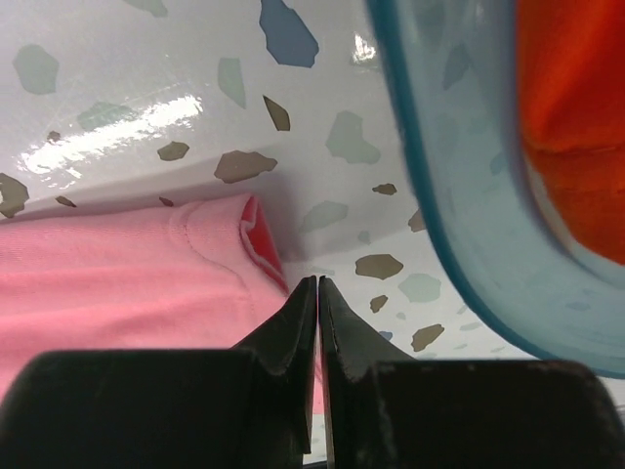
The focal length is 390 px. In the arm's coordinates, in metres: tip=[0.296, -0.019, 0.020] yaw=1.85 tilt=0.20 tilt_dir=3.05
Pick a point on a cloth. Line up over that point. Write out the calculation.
Cloth: pixel (187, 276)
Going straight down, the gripper lands at: (314, 259)
Offset right in the image ≈ -0.050 m
Offset up in the image ≈ 0.002 m
Image right, in the arm's axes = (cos(yaw), sin(yaw)) = (cos(1.85), sin(1.85)) = (-0.276, 0.961)
Image up, in the arm's axes = (-sin(yaw), cos(yaw)) = (-0.961, -0.276)
Move = offset right × image right + offset up × image up = -0.050 × (-0.276, 0.961) + 0.002 × (-0.961, -0.276) = (0.012, -0.049) m
Goal = tip + move = (0.296, -0.019) + (0.012, -0.049) = (0.308, -0.068) m
Distance to move = √(0.012² + (-0.049)²) = 0.050 m
Lined up already (within 0.02 m)? 0.050 ≥ 0.02, so no
